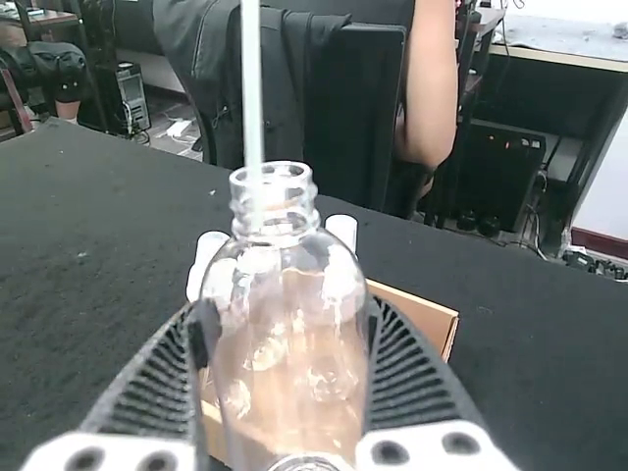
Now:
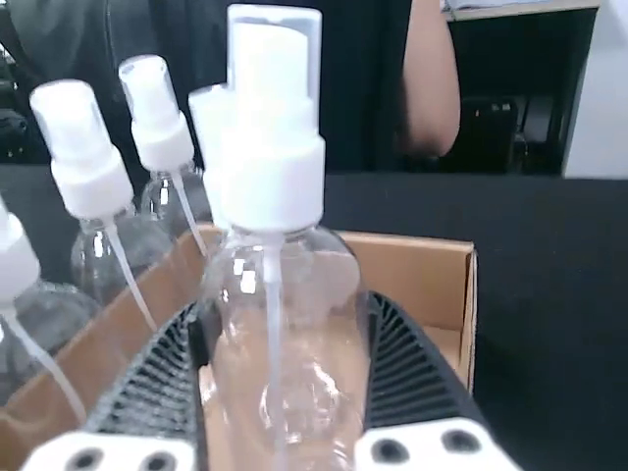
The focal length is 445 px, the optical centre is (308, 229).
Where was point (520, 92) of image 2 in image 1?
[554, 132]
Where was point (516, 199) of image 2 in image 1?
[506, 262]
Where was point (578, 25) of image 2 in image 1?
[621, 86]
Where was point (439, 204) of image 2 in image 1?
[450, 252]
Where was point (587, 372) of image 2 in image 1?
[516, 390]
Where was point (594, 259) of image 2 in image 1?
[545, 319]
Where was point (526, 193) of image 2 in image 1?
[515, 259]
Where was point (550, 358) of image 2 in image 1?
[496, 377]
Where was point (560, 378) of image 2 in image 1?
[498, 390]
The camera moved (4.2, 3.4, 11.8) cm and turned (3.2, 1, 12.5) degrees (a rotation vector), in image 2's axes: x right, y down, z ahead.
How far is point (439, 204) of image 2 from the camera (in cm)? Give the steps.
Same point in image 1: (450, 252)
Lens distortion: small
Without the rotation = (450, 252) rotated by (-3.2, -1, -12.5) degrees = (446, 246)
Disparity in y = 246 - 204 = 42 px
Pixels from centre = 246 - 229 = 17 px
Depth = (focal length * move down - pixels from centre * move ahead) / disparity = (445 * 3.4 - 17 * 11.8) / 42 = (1513 - 200.6) / 42 = 1312.4 / 42 = 31.2 cm
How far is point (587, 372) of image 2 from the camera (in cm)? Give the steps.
Same point in image 1: (516, 390)
Lens distortion: small
Without the rotation = (516, 390) rotated by (-3.2, -1, -12.5) degrees = (543, 368)
Disparity in x = 543 - 587 = -44 px
Pixels from centre = 543 - 308 = 235 px
Depth = (focal length * move right - pixels from centre * move ahead) / disparity = (445 * 4.2 - 235 * 11.8) / (-44) = (1869 - 2773) / (-44) = -904 / (-44) = 20.5 cm
